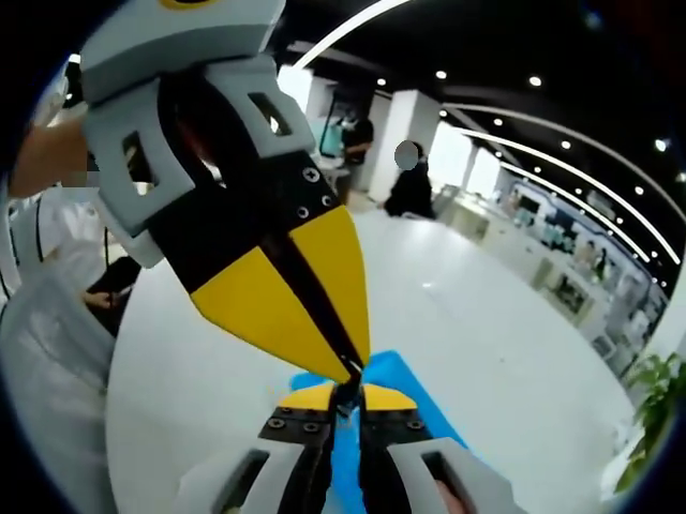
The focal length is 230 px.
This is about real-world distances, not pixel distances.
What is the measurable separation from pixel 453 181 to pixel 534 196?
204.3 centimetres

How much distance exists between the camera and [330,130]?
1.558 m

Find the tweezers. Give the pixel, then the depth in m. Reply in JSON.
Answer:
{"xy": [345, 397], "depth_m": 0.090}

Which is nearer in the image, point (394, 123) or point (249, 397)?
point (249, 397)

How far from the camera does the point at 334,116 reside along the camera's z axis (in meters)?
1.509

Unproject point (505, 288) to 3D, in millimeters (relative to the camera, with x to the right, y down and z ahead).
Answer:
(517, 55, 606)

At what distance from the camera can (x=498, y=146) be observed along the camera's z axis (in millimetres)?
3803

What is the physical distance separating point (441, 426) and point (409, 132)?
13.358 ft

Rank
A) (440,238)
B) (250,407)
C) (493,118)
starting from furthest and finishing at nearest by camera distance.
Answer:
(493,118), (440,238), (250,407)

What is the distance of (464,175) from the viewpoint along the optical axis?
14.539ft

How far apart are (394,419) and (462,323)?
1.324 ft

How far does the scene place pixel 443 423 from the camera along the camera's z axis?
0.559 ft

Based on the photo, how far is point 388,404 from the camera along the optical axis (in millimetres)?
82

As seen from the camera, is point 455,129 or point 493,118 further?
point 455,129

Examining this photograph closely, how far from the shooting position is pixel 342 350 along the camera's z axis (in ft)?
0.225

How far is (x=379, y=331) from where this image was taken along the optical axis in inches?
13.69

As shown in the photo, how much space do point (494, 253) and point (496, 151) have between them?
3.781 m

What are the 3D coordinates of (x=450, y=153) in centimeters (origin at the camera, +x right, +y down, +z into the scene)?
(226.0, -255.7, 405.6)
